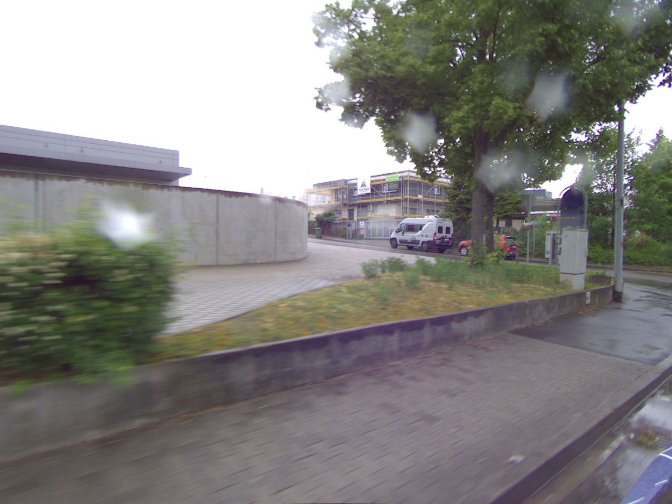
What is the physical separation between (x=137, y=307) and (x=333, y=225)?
4344 cm

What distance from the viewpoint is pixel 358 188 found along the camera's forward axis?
5284cm

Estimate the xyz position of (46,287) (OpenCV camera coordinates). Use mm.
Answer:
(-1857, 215, 2689)

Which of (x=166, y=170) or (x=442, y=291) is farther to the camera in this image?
(x=166, y=170)

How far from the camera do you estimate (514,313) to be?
21.6 ft

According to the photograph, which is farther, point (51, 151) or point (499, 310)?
point (51, 151)

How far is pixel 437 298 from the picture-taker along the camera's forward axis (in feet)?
20.3

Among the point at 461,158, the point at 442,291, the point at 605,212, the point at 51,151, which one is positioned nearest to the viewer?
the point at 442,291

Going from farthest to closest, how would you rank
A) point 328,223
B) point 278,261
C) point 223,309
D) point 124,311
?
point 328,223
point 278,261
point 223,309
point 124,311

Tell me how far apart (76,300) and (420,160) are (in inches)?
558

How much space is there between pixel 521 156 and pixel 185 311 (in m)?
10.2

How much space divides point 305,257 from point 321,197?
179ft

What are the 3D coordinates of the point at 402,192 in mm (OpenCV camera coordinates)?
(7749, -6670, 48217)

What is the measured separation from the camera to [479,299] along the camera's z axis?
6633 mm

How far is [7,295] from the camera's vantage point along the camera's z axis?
2520 mm

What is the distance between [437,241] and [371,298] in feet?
83.7

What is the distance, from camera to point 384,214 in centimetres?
4948

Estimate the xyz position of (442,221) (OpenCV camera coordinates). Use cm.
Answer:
(785, -216, 3061)

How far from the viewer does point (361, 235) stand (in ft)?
155

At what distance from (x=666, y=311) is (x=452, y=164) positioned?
725 cm

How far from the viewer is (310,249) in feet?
72.0

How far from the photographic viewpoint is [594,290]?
29.3 ft

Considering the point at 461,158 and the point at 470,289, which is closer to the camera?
the point at 470,289
